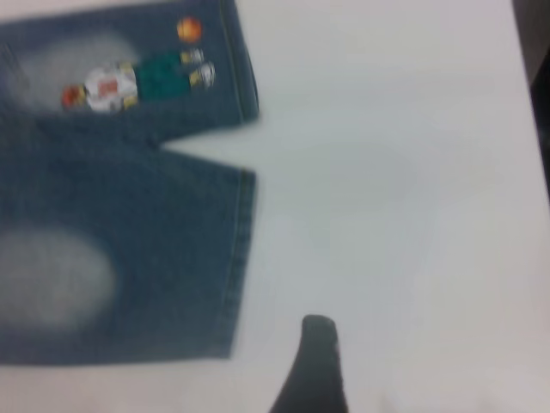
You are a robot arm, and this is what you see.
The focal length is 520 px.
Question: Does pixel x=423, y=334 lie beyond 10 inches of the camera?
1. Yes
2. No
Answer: 1

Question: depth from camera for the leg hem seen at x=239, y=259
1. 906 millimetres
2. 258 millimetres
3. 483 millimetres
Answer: 3

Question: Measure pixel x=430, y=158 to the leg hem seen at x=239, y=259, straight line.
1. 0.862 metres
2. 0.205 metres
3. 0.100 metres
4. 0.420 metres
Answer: 2

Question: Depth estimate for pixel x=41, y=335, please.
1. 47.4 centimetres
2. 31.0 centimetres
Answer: 1

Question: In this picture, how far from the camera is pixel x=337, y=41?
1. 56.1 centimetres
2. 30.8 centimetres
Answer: 1

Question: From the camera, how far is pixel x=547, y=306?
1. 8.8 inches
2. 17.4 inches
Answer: 2

